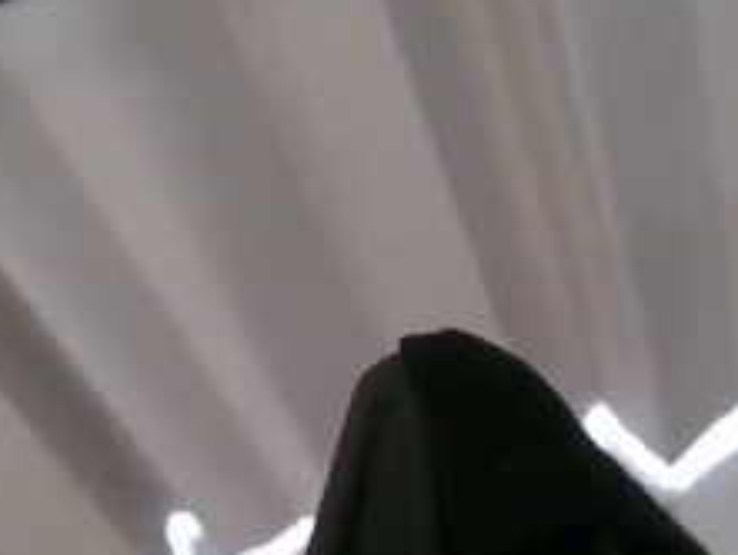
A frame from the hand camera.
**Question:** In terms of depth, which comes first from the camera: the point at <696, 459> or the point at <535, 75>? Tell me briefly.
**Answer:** That would be the point at <535, 75>.

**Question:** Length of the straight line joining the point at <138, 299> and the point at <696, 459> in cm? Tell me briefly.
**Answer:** Roughly 77.9cm in a straight line.

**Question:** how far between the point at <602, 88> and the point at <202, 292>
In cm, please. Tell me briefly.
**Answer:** About 44.3cm apart.

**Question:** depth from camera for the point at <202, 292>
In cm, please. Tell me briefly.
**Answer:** The camera is 110.6cm from the point at <202, 292>.

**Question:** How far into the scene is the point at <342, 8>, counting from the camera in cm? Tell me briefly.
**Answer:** Approximately 95.3cm.

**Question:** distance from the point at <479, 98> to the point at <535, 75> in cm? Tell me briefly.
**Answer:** approx 5.7cm

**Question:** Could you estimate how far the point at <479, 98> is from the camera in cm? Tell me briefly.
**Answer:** That's 105.2cm.

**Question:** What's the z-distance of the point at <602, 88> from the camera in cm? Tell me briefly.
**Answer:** 108.8cm.

